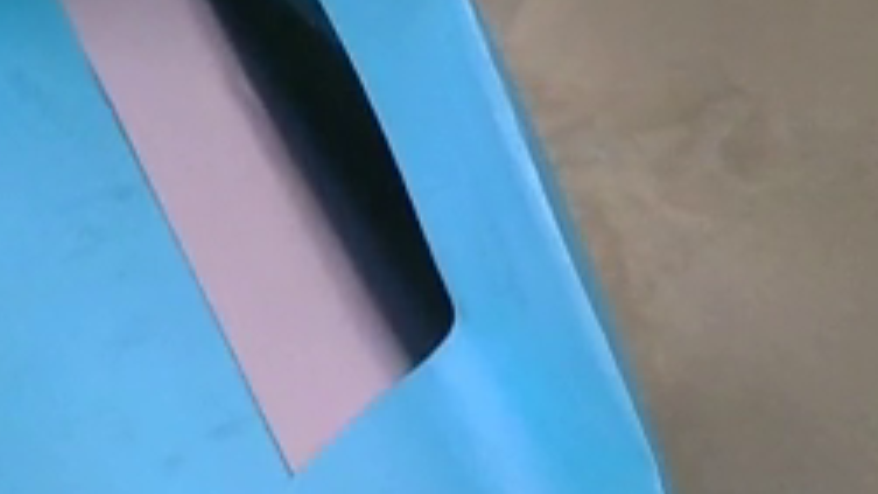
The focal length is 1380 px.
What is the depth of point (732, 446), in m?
0.266
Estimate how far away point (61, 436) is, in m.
0.118
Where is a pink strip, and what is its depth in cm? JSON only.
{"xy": [320, 355], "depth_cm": 11.5}
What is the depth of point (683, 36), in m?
0.327
